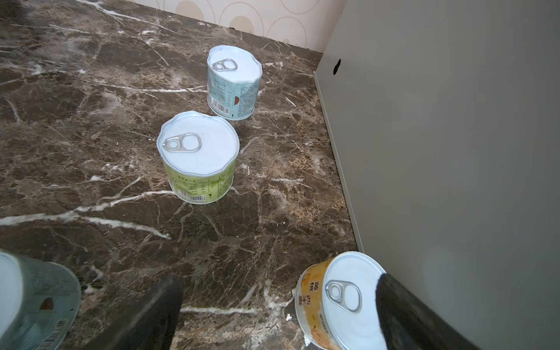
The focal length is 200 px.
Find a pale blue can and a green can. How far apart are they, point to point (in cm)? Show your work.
Pale blue can: pixel (233, 85), depth ≈ 25.3 cm
Green can: pixel (198, 160), depth ≈ 18.5 cm
Gap across the image ≈ 9.8 cm
Depth gap = 25.3 - 18.5 = 6.8 cm
Distance = √(gap across the image² + depth gap²) = √(9.8² + 6.8²) = 11.9 cm
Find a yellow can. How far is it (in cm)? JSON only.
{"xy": [336, 302], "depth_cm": 15.8}
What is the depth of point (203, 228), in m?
0.214
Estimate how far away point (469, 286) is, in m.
0.142
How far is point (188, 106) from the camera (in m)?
0.288
